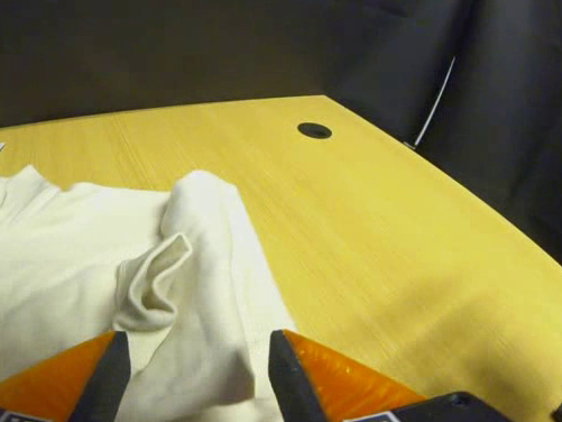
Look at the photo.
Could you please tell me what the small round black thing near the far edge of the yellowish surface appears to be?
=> It looks like a round black cable hole or its cover, set into the tabletop.
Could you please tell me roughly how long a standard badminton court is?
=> About 13.4 metres.
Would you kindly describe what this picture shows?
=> A crumpled cream-coloured cloth lies on a yellowish wooden table with dark material behind it, and the orange-and-black fingers of a gripper reach in from the bottom edge.
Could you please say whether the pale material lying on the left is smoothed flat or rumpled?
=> It is rumpled, with raised folds and creases.
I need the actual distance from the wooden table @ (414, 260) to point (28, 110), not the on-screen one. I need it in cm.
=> I get 51 centimetres.
